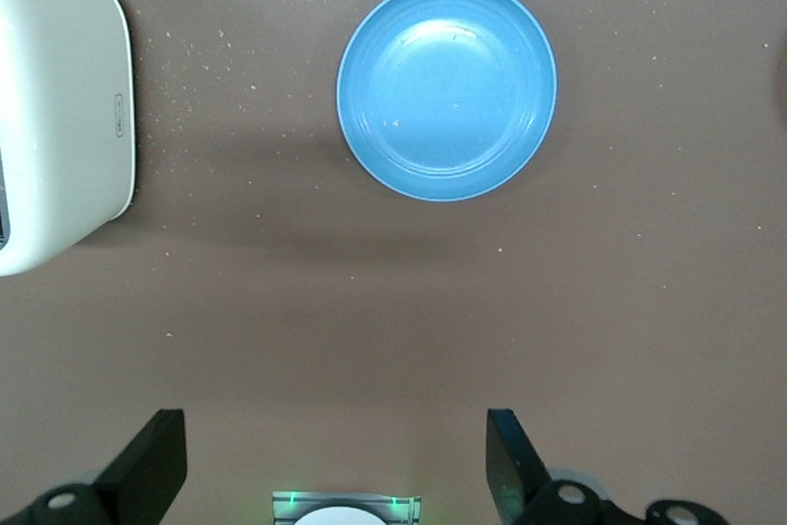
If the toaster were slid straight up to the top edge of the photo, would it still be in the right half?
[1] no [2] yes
[1] no
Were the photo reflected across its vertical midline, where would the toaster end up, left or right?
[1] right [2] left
[1] right
